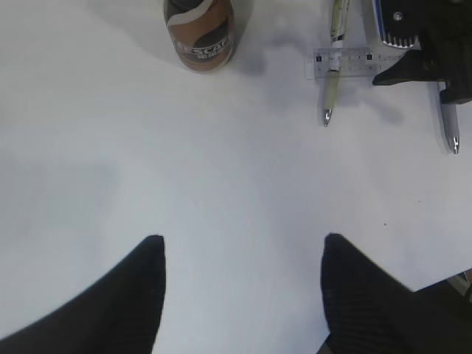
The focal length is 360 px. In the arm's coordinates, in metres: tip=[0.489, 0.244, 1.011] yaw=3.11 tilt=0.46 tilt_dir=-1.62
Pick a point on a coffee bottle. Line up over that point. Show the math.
Coffee bottle: at (200, 25)
Spot straight below the gripper: (236, 220)
Offset right in the picture ≈ -0.029 m
Offset up in the picture ≈ 0.148 m
Picture right, in the arm's axes = (cos(yaw), sin(yaw)) = (cos(3.11), sin(3.11)) = (-1.000, 0.032)
Picture up, in the arm's axes = (-sin(yaw), cos(yaw)) = (-0.032, -1.000)
Move = offset right × picture right + offset up × picture up = -0.029 × (-1.000, 0.032) + 0.148 × (-0.032, -1.000) = (0.024, -0.149) m
Goal = tip + move = (0.489, 0.244) + (0.024, -0.149) = (0.513, 0.095) m
Length of the move = √(0.024² + (-0.149)²) = 0.151 m
Lined up to begin with (within 0.02 m)? 0.151 ≥ 0.02, so no
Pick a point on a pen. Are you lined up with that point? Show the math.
Pen: at (335, 66)
Spot straight below the gripper: (236, 220)
Offset right in the picture ≈ 0.095 m
Offset up in the picture ≈ 0.152 m
Picture right, in the arm's axes = (cos(yaw), sin(yaw)) = (cos(3.11), sin(3.11)) = (-1.000, 0.032)
Picture up, in the arm's axes = (-sin(yaw), cos(yaw)) = (-0.032, -1.000)
Move = offset right × picture right + offset up × picture up = 0.095 × (-1.000, 0.032) + 0.152 × (-0.032, -1.000) = (-0.100, -0.149) m
Goal = tip + move = (0.489, 0.244) + (-0.100, -0.149) = (0.389, 0.095) m
Length of the move = √((-0.100)² + (-0.149)²) = 0.179 m
Lined up (within 0.02 m)? 0.179 ≥ 0.02, so no
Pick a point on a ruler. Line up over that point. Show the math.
Ruler: at (359, 63)
Spot straight below the gripper: (236, 220)
Offset right in the picture ≈ 0.121 m
Offset up in the picture ≈ 0.158 m
Picture right, in the arm's axes = (cos(yaw), sin(yaw)) = (cos(3.11), sin(3.11)) = (-1.000, 0.032)
Picture up, in the arm's axes = (-sin(yaw), cos(yaw)) = (-0.032, -1.000)
Move = offset right × picture right + offset up × picture up = 0.121 × (-1.000, 0.032) + 0.158 × (-0.032, -1.000) = (-0.126, -0.154) m
Goal = tip + move = (0.489, 0.244) + (-0.126, -0.154) = (0.363, 0.090) m
Length of the move = √((-0.126)² + (-0.154)²) = 0.199 m
Lined up to begin with (within 0.02 m)? 0.199 ≥ 0.02, so no
